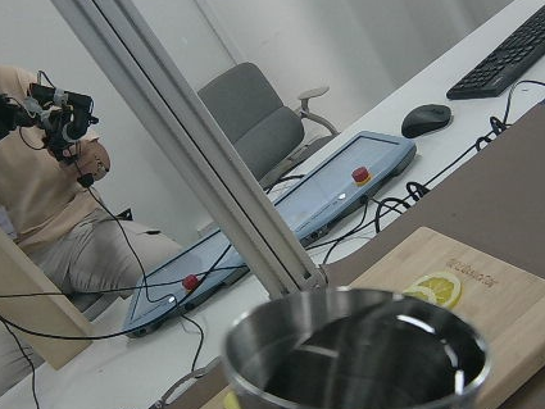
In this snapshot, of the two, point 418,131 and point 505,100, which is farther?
point 418,131

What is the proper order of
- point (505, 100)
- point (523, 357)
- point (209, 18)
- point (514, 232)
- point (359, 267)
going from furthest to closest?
point (209, 18) → point (505, 100) → point (359, 267) → point (514, 232) → point (523, 357)

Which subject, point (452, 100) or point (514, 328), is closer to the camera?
point (514, 328)

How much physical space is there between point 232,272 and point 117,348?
0.946 feet

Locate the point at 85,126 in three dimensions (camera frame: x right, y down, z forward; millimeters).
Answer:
(-372, -156, 1211)

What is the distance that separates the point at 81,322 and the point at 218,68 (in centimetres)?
156.8

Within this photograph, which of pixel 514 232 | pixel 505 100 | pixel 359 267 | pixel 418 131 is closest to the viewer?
pixel 514 232

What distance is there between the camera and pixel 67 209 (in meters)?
1.666

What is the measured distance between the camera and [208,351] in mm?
953

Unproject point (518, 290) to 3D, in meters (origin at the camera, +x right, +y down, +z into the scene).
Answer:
(0.204, 0.071, 0.484)

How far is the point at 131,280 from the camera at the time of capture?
1443 millimetres

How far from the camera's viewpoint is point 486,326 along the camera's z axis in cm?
47.2

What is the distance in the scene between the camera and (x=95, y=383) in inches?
43.20

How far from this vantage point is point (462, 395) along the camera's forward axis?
0.240 m

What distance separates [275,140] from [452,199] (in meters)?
1.819

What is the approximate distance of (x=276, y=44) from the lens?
2.653 meters

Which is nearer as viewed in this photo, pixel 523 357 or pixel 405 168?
pixel 523 357

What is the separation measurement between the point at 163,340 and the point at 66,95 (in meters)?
0.522

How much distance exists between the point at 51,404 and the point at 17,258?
0.968 feet

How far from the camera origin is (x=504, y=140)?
0.735 metres

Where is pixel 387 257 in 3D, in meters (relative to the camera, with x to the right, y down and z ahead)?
(0.125, 0.057, 0.641)

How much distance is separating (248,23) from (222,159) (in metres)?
2.106

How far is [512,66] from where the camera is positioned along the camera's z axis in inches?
45.32
